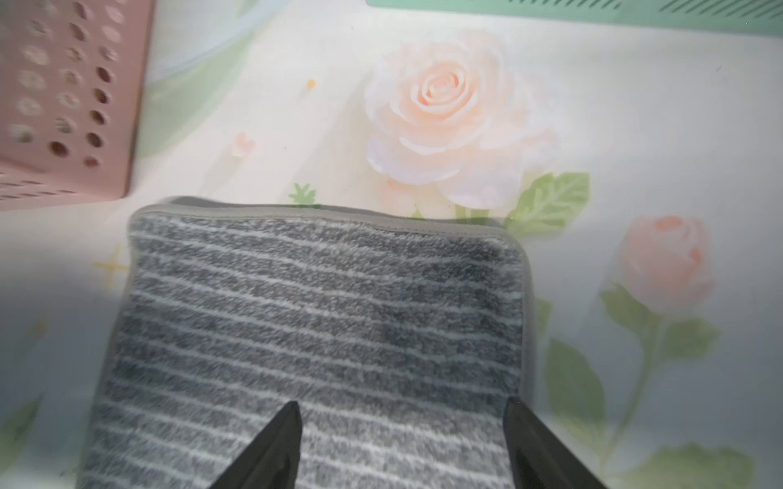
Query: Quick check: is the yellow cross near <112, 267> to the right of the end effector?
(A) Yes (B) No
Result: (B) No
Query: Relative to the cloth near <365, 316>, tell me if the yellow cross near <112, 267> is right or left in the image.
(A) right (B) left
Result: (B) left
